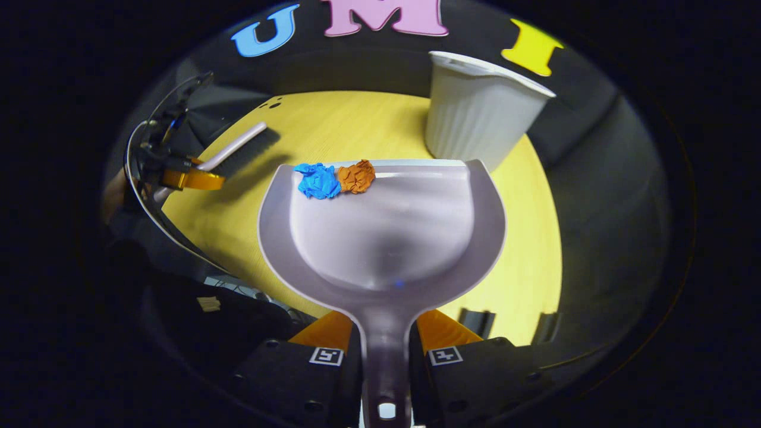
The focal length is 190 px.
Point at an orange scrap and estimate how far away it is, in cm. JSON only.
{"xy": [355, 176], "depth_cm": 17.7}
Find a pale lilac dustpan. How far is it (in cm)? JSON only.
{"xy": [381, 251], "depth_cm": 15.5}
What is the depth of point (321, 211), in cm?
17.4
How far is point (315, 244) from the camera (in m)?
0.16
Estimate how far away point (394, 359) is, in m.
0.08
